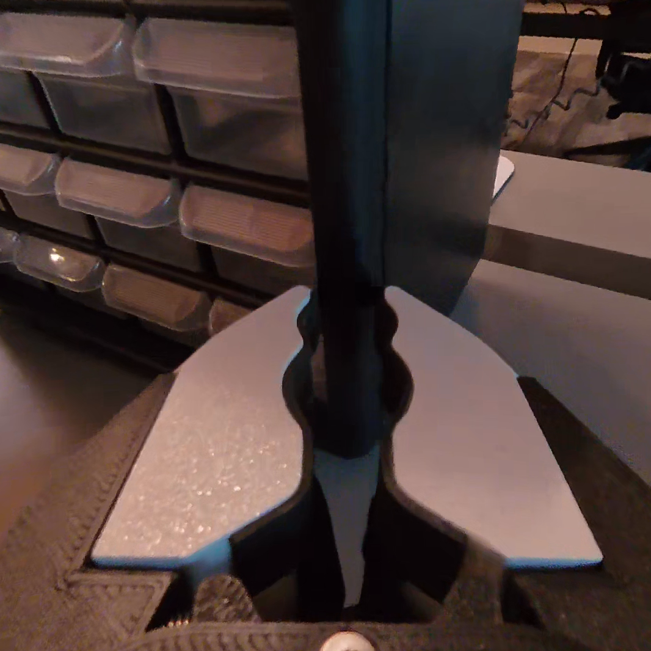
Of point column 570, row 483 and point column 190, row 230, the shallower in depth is point column 570, row 483.
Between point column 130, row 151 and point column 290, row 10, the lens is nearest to point column 290, row 10.
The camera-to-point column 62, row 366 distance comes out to 0.26 metres.
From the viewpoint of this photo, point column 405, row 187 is 0.14 metres away.
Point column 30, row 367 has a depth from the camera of 0.26 metres.
